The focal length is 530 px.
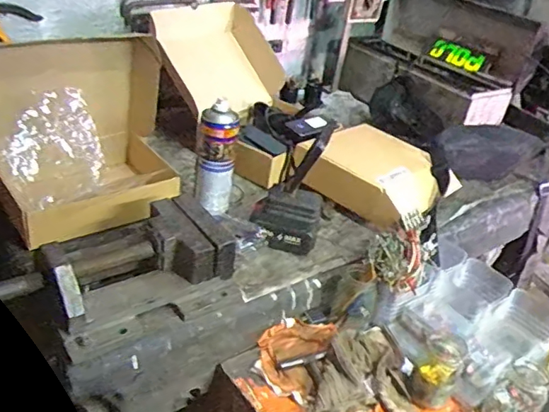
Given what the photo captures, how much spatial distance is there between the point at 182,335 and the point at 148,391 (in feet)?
0.290

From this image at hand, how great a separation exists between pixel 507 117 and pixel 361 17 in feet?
1.566

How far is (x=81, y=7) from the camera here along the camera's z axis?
1.070 m

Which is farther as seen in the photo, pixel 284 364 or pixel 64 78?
pixel 64 78

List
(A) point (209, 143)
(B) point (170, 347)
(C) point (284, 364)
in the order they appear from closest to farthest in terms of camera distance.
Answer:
(B) point (170, 347) → (C) point (284, 364) → (A) point (209, 143)

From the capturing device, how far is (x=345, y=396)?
2.428ft

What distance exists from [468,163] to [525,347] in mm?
529

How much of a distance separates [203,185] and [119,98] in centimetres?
24.9

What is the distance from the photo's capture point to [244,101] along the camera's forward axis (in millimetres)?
1510

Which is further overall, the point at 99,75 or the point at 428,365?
the point at 99,75

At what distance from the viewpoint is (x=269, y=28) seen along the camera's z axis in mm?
1373

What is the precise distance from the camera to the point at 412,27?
1.691 m

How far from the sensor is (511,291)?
2.898 feet

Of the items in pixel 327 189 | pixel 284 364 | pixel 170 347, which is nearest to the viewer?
pixel 170 347

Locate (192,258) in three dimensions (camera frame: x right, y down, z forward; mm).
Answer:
(-116, 73, 749)

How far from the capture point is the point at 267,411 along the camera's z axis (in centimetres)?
72.7

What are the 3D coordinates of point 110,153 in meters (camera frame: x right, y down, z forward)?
(-0.325, -0.103, 1.045)

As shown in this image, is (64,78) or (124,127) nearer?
(64,78)

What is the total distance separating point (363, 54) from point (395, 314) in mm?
922

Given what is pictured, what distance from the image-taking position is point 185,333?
2.414ft

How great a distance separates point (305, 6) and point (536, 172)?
0.721 metres

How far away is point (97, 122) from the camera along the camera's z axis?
3.266ft

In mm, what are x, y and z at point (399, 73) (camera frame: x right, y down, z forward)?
(330, -349, 1424)
